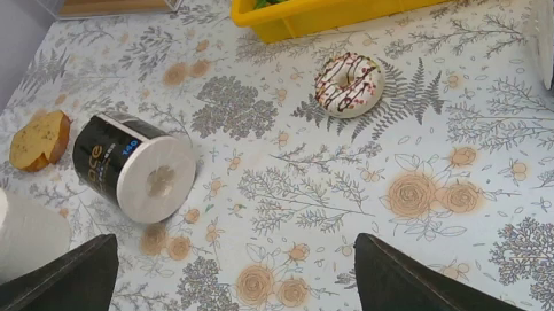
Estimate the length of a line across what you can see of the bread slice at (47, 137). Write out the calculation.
Real span ≈ 11.1 cm
Edges: (14, 166), (69, 119)
Span in the image = √((69 - 14)² + (166 - 119)²) = 72 px
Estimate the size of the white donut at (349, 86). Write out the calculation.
Real span ≈ 6.7 cm
Edges: (315, 85), (383, 85)
Span in the image = 383 - 315 = 68 px
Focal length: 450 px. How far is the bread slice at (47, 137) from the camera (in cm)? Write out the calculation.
Distance from the camera = focal length · real span / span in the image = 450 · 11.1 / 72 = 69.4 cm
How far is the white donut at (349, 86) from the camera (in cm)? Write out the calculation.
Distance from the camera = focal length · real span / span in the image = 450 · 6.7 / 68 = 44.3 cm
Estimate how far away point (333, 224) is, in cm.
43.3
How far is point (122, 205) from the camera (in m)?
0.468
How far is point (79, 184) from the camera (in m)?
0.633
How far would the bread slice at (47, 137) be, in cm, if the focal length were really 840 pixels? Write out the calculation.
Distance from the camera = focal length · real span / span in the image = 840 · 11.1 / 72 = 129.5 cm
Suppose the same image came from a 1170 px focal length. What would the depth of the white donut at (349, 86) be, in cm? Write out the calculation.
Distance from the camera = focal length · real span / span in the image = 1170 · 6.7 / 68 = 115.3 cm
